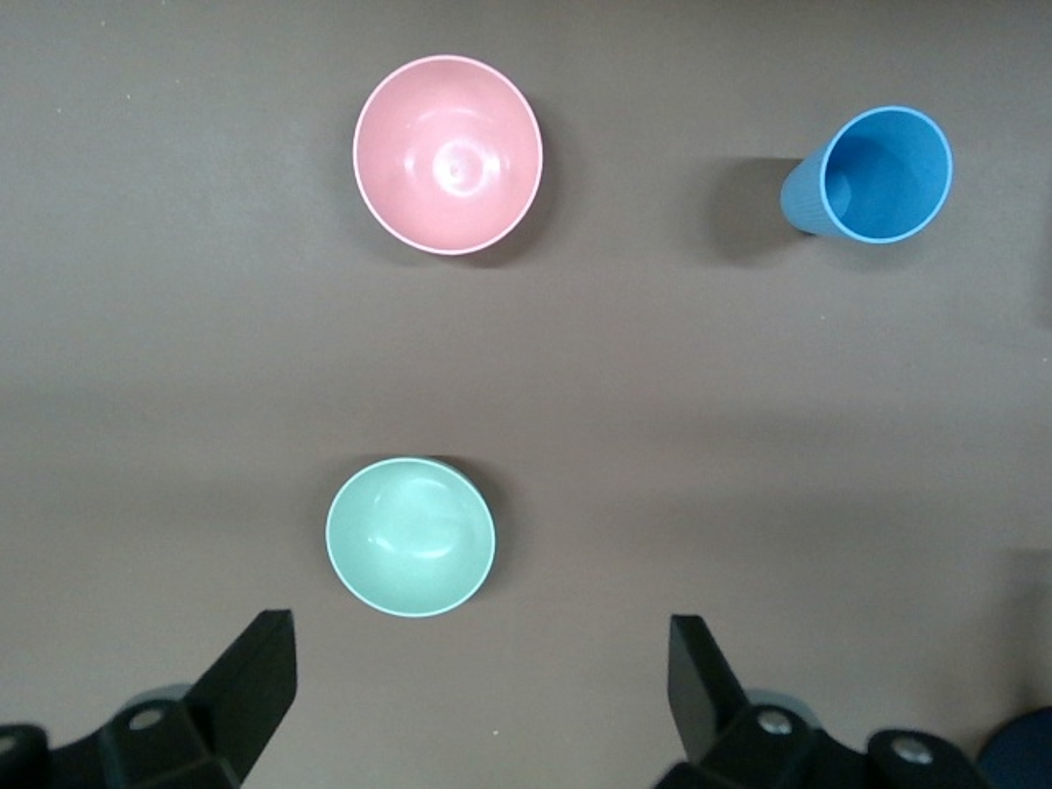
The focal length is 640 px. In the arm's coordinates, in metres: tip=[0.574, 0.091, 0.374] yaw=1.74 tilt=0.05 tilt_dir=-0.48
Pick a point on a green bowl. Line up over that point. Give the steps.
Green bowl: pixel (411, 538)
Going straight down, the gripper lands at: (526, 397)
Gap right in the image ≈ -0.102 m
Gap up in the image ≈ -0.125 m
Image right, in the arm's axes = (cos(yaw), sin(yaw)) = (cos(1.74), sin(1.74)) = (-0.168, 0.986)
Image up, in the arm's axes = (-sin(yaw), cos(yaw)) = (-0.986, -0.168)
Move = gap right × image right + gap up × image up = -0.102 × (-0.168, 0.986) + (-0.125) × (-0.986, -0.168) = (0.140, -0.080) m
Goal = tip + move = (0.574, 0.091) + (0.140, -0.080) = (0.714, 0.011) m
Length of the move = √(0.140² + (-0.080)²) = 0.161 m
Lined up before moving (within 0.02 m)? 0.161 ≥ 0.02, so no
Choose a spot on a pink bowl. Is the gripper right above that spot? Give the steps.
Pink bowl: pixel (447, 135)
Going straight down, the gripper lands at: (526, 397)
Gap right in the image ≈ -0.057 m
Gap up in the image ≈ 0.208 m
Image right, in the arm's axes = (cos(yaw), sin(yaw)) = (cos(1.74), sin(1.74)) = (-0.168, 0.986)
Image up, in the arm's axes = (-sin(yaw), cos(yaw)) = (-0.986, -0.168)
Move = gap right × image right + gap up × image up = -0.057 × (-0.168, 0.986) + 0.208 × (-0.986, -0.168) = (-0.196, -0.091) m
Goal = tip + move = (0.574, 0.091) + (-0.196, -0.091) = (0.378, 0.000) m
Length of the move = √((-0.196)² + (-0.091)²) = 0.216 m
Lined up (within 0.02 m)? 0.216 ≥ 0.02, so no
